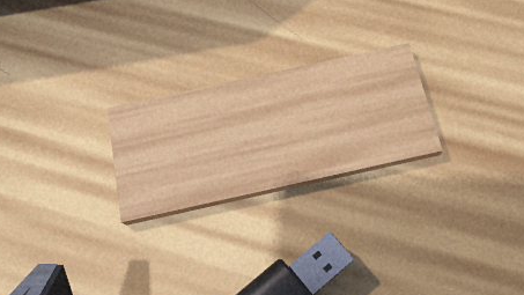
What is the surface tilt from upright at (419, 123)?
90°
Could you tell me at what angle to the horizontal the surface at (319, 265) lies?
0°
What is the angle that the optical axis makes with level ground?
70°
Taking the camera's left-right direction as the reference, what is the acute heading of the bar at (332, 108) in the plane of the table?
11°
